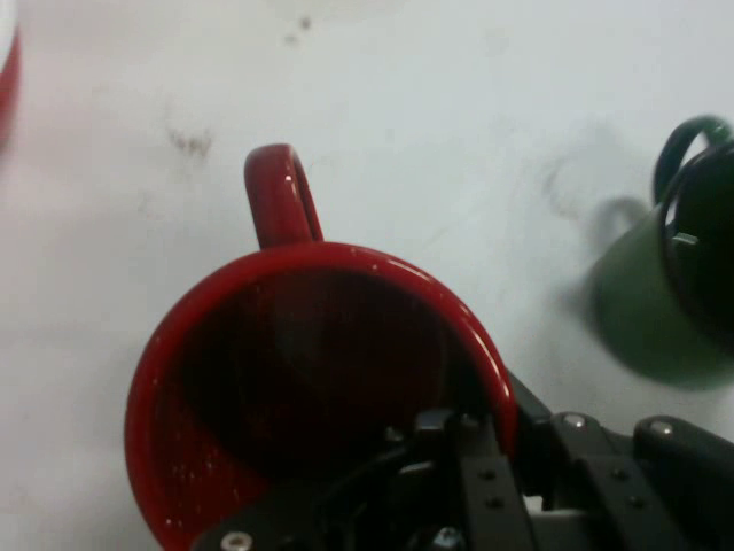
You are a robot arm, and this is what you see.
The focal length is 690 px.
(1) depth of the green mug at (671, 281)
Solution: approximately 23.2 centimeters
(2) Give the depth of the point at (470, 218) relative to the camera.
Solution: approximately 31.8 centimeters
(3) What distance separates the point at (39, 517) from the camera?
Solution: approximately 26.4 centimeters
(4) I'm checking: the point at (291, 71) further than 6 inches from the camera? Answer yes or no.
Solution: yes
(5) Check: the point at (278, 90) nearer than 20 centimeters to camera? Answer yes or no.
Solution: no
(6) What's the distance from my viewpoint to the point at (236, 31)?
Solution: approximately 33.7 centimeters
